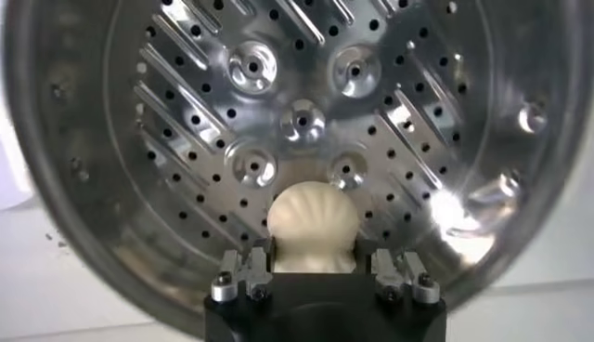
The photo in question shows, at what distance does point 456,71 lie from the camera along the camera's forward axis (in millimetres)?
217

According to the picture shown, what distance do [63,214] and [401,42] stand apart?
23.7 cm

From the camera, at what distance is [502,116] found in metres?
0.213

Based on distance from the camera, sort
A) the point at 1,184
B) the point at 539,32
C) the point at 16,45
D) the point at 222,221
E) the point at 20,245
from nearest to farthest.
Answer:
the point at 16,45 < the point at 539,32 < the point at 222,221 < the point at 1,184 < the point at 20,245

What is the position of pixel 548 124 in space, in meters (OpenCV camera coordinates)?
(0.144, -0.029, 0.177)

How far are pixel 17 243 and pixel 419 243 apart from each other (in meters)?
0.520

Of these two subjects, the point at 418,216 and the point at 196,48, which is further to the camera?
the point at 418,216

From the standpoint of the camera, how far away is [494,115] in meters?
0.219

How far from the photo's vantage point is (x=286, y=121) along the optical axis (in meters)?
0.228

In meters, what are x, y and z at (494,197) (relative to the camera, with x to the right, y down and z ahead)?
(0.134, 0.016, 0.211)

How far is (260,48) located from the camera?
0.685 ft

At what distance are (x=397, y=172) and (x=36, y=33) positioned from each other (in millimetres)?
234

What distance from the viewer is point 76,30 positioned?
0.172m

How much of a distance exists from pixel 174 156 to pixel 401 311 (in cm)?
19.0

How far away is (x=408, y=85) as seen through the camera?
0.220m

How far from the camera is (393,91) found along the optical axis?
222 millimetres

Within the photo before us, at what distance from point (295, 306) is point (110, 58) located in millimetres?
195

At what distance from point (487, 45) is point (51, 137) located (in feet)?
0.901

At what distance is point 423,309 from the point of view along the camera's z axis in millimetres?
143

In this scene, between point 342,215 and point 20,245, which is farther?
point 20,245

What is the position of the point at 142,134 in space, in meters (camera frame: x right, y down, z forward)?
(-0.118, -0.030, 0.229)

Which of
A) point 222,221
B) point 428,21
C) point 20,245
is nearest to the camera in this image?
point 428,21

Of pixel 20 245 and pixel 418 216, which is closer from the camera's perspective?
pixel 418 216
